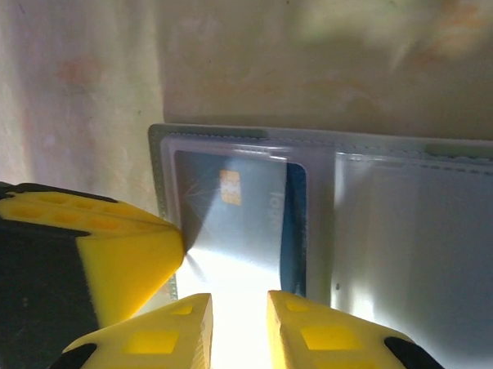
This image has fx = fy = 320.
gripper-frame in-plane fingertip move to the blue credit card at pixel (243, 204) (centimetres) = right by 0.1, then up by 2.5
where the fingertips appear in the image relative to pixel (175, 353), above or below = above
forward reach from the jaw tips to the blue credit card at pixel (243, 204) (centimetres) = 1.7
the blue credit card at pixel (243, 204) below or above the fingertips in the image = above
